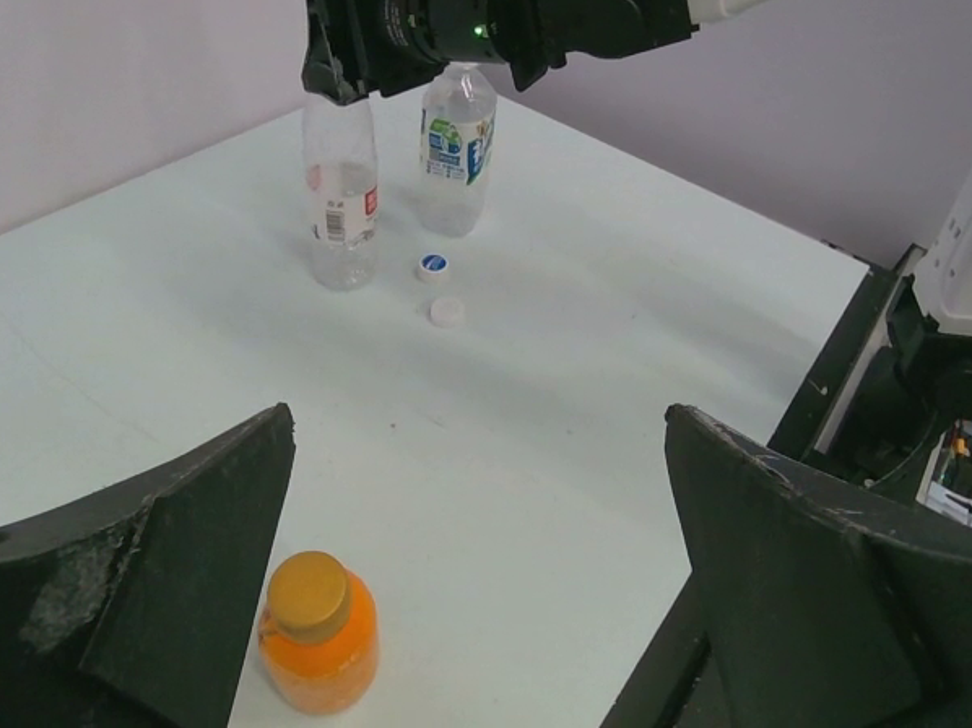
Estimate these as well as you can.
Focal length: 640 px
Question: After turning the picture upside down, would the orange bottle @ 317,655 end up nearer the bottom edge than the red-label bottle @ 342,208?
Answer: no

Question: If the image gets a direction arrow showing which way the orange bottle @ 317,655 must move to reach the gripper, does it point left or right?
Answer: right

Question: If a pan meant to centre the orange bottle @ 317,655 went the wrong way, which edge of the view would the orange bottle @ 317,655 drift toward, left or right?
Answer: left

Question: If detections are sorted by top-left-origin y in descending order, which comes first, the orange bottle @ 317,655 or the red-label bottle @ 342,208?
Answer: the orange bottle

